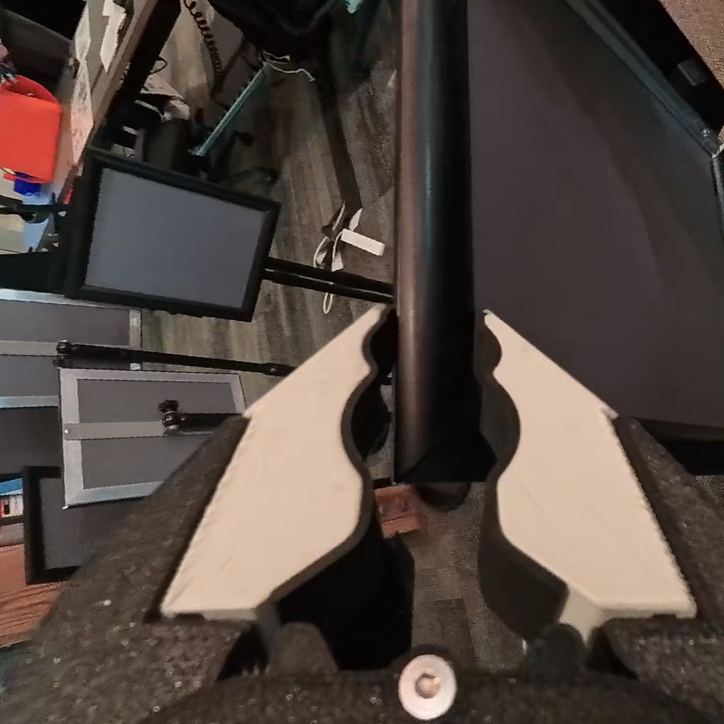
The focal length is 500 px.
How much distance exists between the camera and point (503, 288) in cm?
16.0

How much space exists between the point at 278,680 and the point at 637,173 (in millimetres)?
261

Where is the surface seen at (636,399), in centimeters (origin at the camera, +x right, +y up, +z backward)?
(11.2, -1.5, -18.9)

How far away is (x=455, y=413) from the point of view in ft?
0.438

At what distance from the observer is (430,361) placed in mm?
134

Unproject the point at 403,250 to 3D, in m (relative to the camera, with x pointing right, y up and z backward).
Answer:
(0.013, 0.032, -0.143)

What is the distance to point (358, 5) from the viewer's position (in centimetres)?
207.1

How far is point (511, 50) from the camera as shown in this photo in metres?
0.190

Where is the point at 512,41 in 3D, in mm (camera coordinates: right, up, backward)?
(61, 127, -192)

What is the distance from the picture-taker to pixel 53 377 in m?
1.160

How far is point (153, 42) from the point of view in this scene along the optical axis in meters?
2.321

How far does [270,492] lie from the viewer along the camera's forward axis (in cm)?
8.1

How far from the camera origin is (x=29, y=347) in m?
1.141
